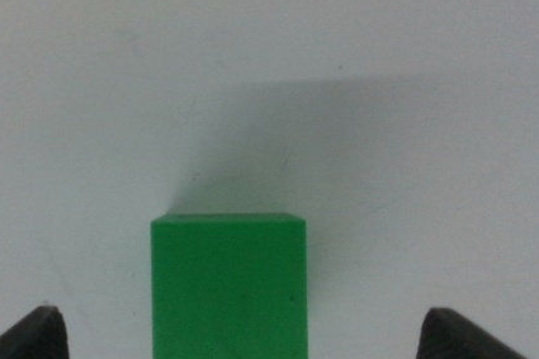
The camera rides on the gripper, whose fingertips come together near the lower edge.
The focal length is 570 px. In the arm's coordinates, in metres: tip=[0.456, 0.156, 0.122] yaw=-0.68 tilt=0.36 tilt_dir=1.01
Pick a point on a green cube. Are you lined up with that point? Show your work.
Green cube: pixel (228, 258)
Spot straight below the gripper: (238, 301)
Offset right in the image ≈ -0.004 m
Offset up in the image ≈ 0.014 m
Image right, in the arm's axes = (cos(yaw), sin(yaw)) = (cos(-0.68), sin(-0.68)) = (0.778, -0.629)
Image up, in the arm's axes = (-sin(yaw), cos(yaw)) = (0.629, 0.778)
Move = offset right × image right + offset up × image up = -0.004 × (0.778, -0.629) + 0.014 × (0.629, 0.778) = (0.006, 0.013) m
Goal = tip + move = (0.456, 0.156) + (0.006, 0.013) = (0.462, 0.169) m
Distance to move = √(0.006² + 0.013²) = 0.014 m
Lined up (within 0.02 m)? 0.014 < 0.02, so yes
